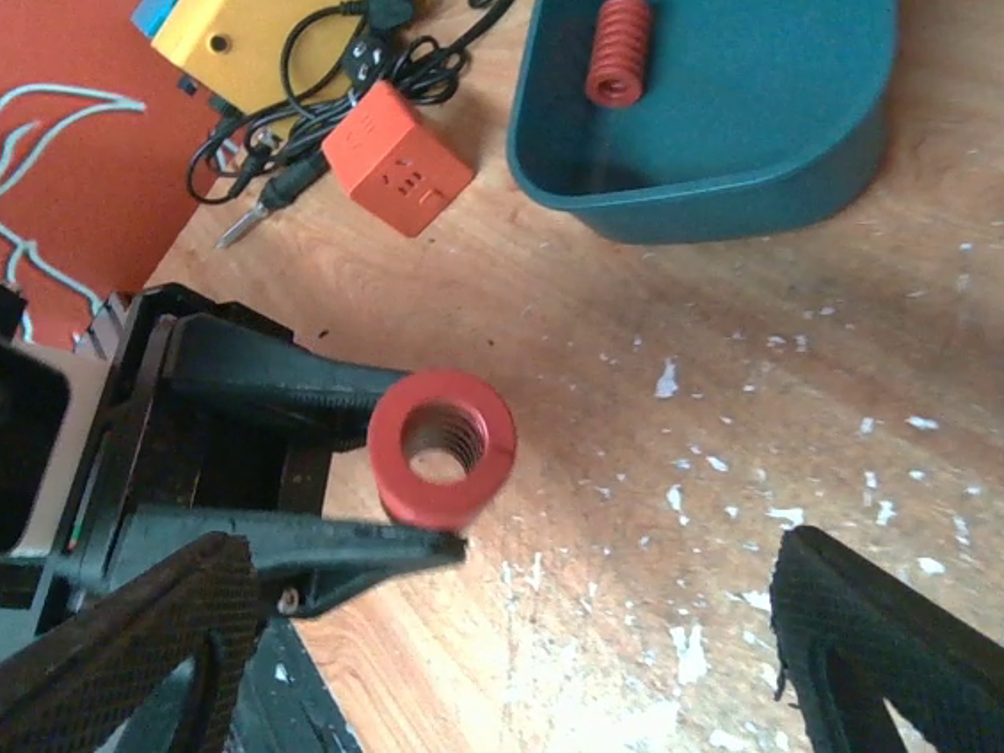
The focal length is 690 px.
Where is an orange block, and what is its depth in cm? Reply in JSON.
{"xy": [393, 166], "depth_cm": 39.8}
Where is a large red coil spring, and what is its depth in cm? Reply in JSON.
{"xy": [613, 86], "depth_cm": 37.6}
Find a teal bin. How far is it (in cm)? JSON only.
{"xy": [752, 135], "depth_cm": 32.8}
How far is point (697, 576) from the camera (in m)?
0.272
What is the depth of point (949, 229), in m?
0.266
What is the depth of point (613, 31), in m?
0.367
